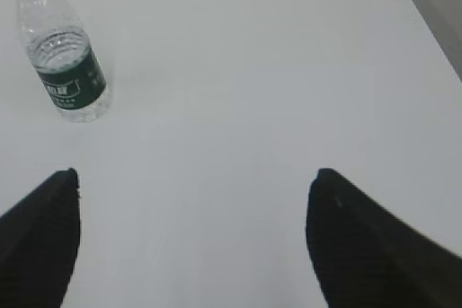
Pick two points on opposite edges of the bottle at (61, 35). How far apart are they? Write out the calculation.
Physical span ≈ 5.4 cm
Opposite edges: (26, 52), (82, 26)
Span in the image = √((82 − 26)² + (52 − 26)²) = 62 px
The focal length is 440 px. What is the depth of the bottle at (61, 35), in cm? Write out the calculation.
Depth = focal length × physical span / span in the image = 440 × 5.4 / 62 = 38.3 cm
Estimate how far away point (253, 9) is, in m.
0.575
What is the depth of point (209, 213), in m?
0.387
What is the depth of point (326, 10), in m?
0.561
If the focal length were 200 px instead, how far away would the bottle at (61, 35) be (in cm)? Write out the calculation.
Depth = focal length × physical span / span in the image = 200 × 5.4 / 62 = 17.4 cm
